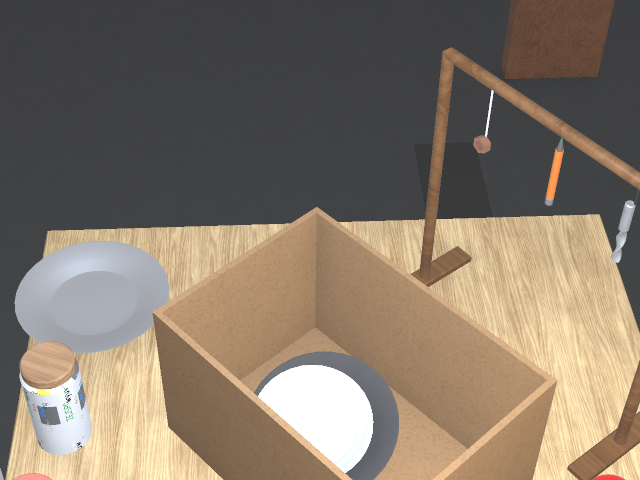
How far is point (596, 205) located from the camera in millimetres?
3117

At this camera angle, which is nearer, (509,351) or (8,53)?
(509,351)

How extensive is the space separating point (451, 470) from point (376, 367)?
14.22 inches

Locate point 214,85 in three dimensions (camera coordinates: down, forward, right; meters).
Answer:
(-0.477, 3.489, -0.326)

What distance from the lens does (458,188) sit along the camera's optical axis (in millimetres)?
2743

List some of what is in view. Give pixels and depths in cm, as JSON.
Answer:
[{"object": "pen", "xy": [554, 173], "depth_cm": 129.7}, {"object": "jar", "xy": [55, 397], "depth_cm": 133.1}]

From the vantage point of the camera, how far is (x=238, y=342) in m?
1.447

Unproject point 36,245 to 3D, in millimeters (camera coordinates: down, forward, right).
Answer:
(14, 2982, -748)

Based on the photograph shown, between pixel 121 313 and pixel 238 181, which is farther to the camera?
pixel 238 181

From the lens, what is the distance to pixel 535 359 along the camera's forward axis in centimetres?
153.5

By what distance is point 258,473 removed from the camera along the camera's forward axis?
129.6 cm

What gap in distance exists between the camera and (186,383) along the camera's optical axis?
1325 millimetres

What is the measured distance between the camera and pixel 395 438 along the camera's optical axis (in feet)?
4.489

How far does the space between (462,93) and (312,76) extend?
1.536 feet

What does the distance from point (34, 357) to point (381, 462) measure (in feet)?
1.417

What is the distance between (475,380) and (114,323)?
1.723ft

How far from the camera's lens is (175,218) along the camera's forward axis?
3.062m

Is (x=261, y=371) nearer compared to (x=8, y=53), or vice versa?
(x=261, y=371)
